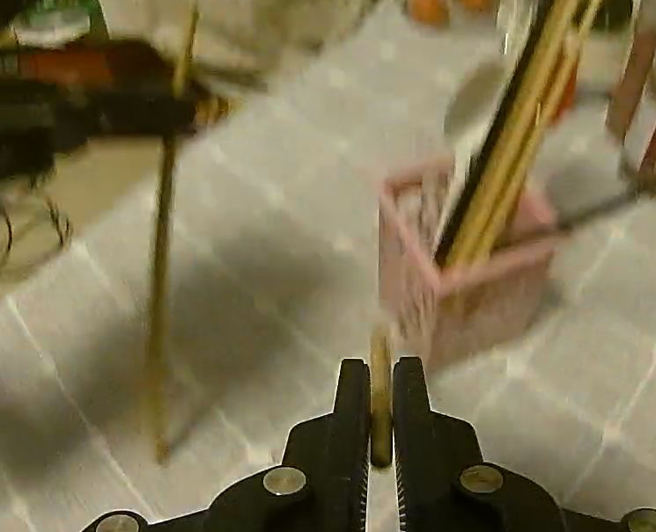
Q1. Relative to the camera, is the spot at pixel (328,166) farther off than the spot at pixel (647,460)?
A1. Yes.

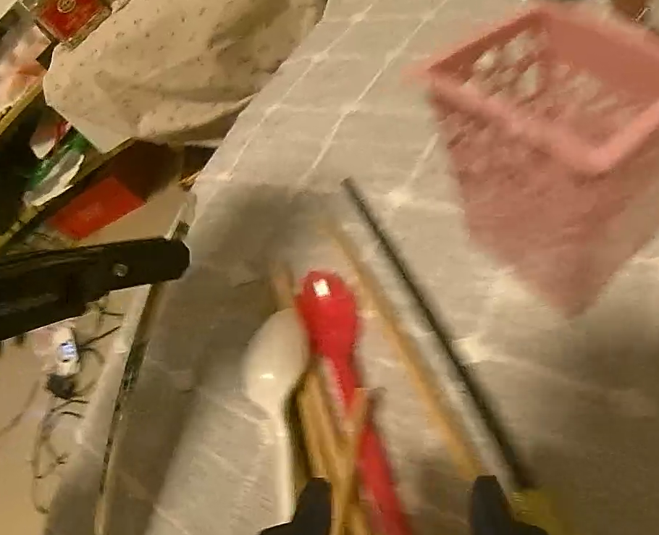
Q2. Relative to the camera, is the spot at pixel (522,37) farther off than the spot at pixel (389,254)?
A2. No.

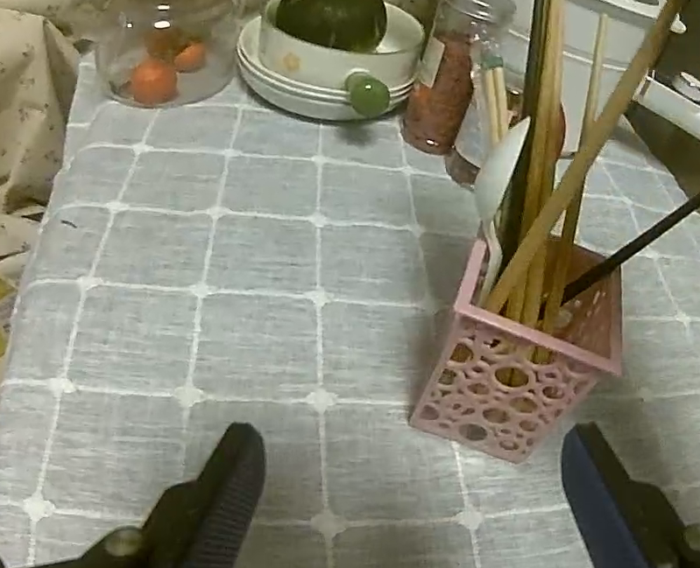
Q3. Relative to the camera, is the spot at pixel (7,316) farther off than the spot at pixel (568,275)?
A3. Yes.

